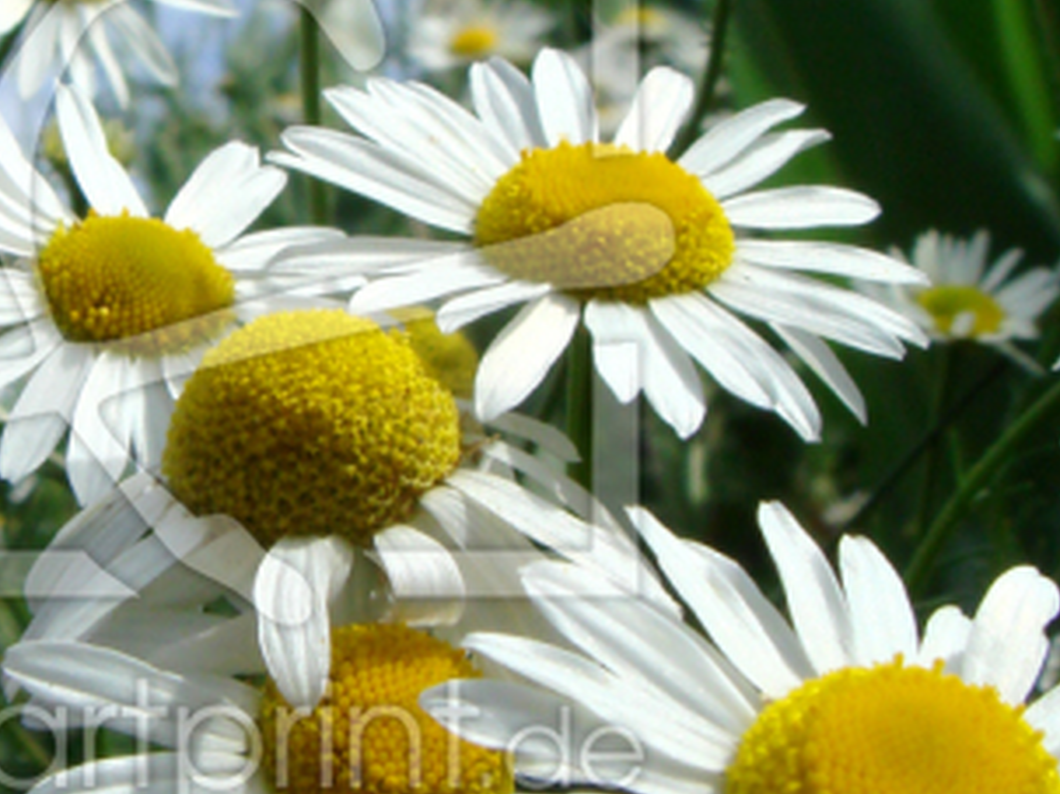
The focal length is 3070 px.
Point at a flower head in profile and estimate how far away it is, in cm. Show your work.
Position in the image: (610, 236)
Opposite edges: (288, 145), (918, 327)
Size in pixels = √((918 - 288)² + (327 - 145)²) = 656 px
Physical size ≈ 3.6 cm
Distance from the camera = focal length · physical size / size in pixels = 3070 · 3.6 / 656 = 16.8 cm
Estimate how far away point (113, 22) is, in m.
0.22
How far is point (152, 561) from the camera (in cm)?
15.2
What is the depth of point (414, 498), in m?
0.15
